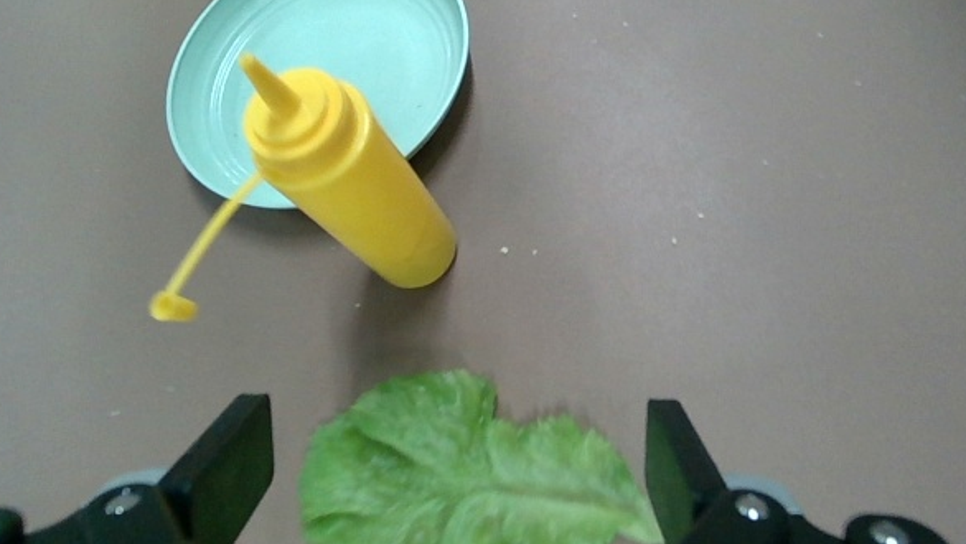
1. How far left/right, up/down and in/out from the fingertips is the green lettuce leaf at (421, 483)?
I'd say 2.8 centimeters left, 9.7 centimeters down and 12.3 centimeters forward.
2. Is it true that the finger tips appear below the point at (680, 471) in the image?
No.
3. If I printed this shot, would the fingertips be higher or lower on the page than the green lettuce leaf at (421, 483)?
In the shot, the fingertips appear higher than the green lettuce leaf at (421, 483).
